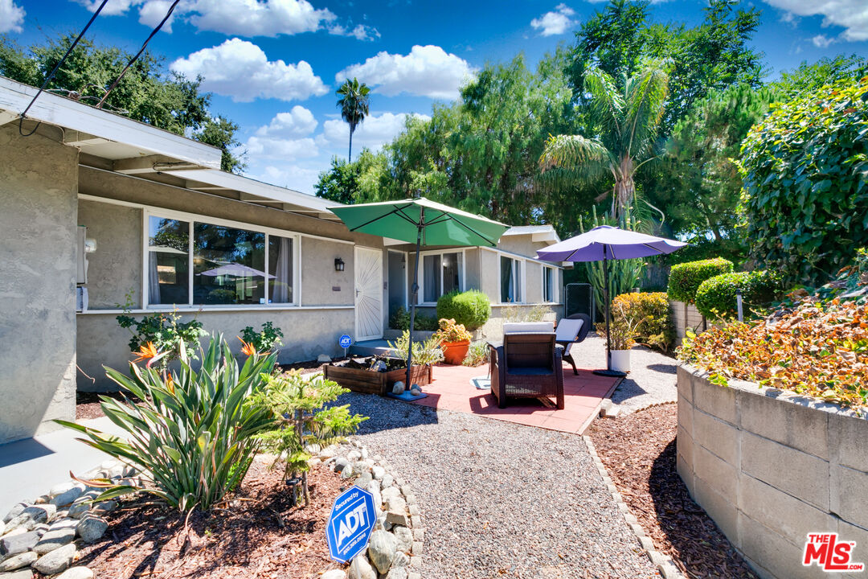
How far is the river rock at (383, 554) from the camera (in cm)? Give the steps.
Edges: (387, 531), (380, 573)
Physical size ~ 21.6 cm
Size in pixels = sqrt((387 - 380)**2 + (573 - 531)**2) = 43 px
Focal length ~ 400 px
Distance = focal length * physical size / size in pixels = 400 * 21.6 / 43 = 200.9 cm
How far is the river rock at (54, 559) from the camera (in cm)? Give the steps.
Edges: (33, 567), (76, 546)
Physical size ~ 22.8 cm
Size in pixels = sqrt((76 - 33)**2 + (567 - 546)**2) = 48 px
Distance = focal length * physical size / size in pixels = 400 * 22.8 / 48 = 190.0 cm
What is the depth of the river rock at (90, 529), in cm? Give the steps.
Edges: (76, 528), (107, 528)
Physical size ~ 16.1 cm
Size in pixels = 107 - 76 = 31 px
Distance = focal length * physical size / size in pixels = 400 * 16.1 / 31 = 207.7 cm
